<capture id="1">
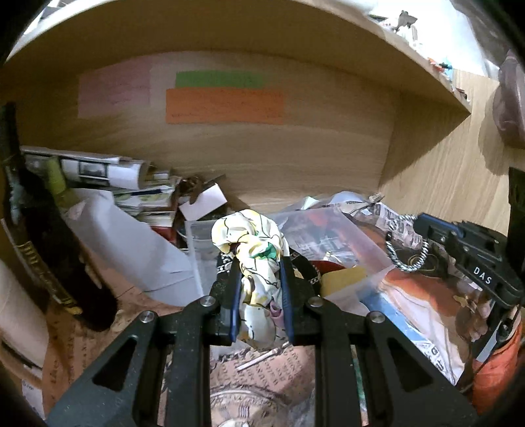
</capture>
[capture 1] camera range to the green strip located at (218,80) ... 27.7 cm
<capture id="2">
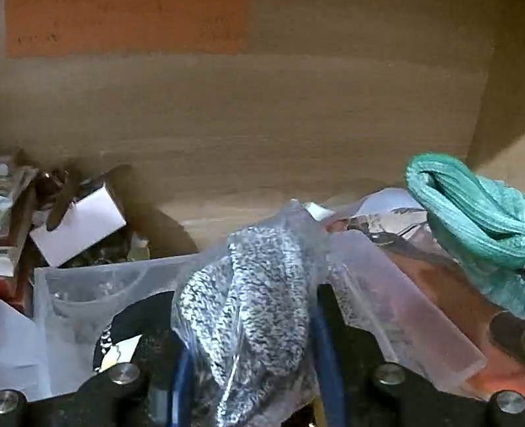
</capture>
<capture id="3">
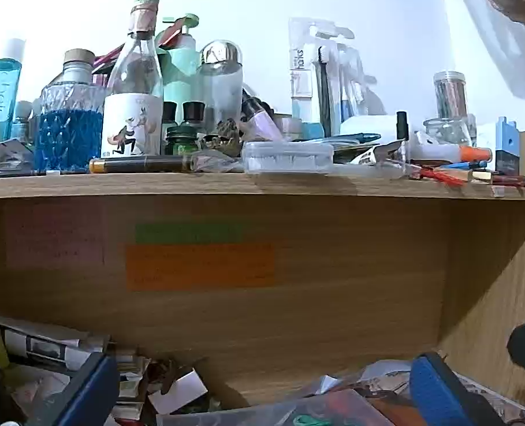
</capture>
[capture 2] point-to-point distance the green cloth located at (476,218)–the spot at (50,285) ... 24.6 cm
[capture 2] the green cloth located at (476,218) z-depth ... 12.8 cm
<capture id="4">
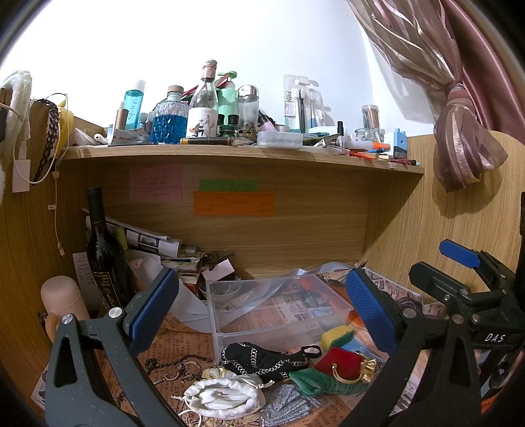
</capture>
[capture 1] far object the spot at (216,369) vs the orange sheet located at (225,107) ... the orange sheet located at (225,107)
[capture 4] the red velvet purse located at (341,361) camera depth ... 22.1 cm
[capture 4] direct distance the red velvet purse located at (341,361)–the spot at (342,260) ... 42.0 cm
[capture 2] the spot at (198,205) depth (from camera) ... 39.9 cm
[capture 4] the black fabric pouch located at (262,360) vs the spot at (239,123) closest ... the black fabric pouch located at (262,360)
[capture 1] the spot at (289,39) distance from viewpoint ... 17.9 cm
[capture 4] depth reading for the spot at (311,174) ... 53.8 cm
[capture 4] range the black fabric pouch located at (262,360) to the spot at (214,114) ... 37.4 cm
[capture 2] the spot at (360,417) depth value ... 7.2 cm
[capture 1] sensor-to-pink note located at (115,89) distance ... 22.0 cm
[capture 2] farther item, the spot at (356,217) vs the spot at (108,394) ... the spot at (356,217)
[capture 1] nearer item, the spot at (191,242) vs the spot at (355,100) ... the spot at (191,242)
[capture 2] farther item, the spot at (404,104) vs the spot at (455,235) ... the spot at (404,104)
